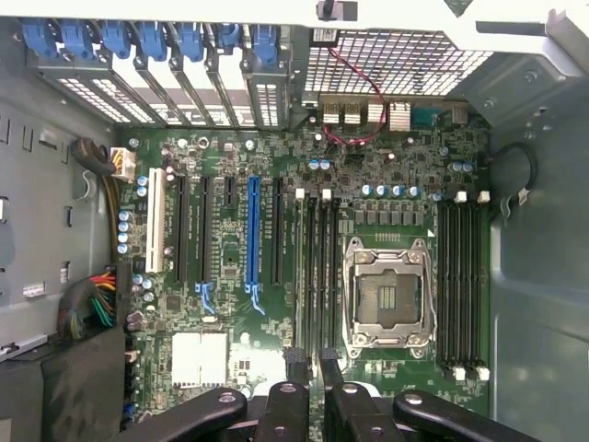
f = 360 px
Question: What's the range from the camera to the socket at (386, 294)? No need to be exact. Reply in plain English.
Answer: The depth is 312 mm.

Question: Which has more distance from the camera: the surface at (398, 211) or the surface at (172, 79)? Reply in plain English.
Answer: I'd go with the surface at (398, 211).

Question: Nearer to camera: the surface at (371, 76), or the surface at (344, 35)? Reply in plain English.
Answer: I'd say the surface at (344, 35).

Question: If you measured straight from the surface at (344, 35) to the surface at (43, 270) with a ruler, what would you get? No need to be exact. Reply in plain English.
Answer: Roughly 231 mm.

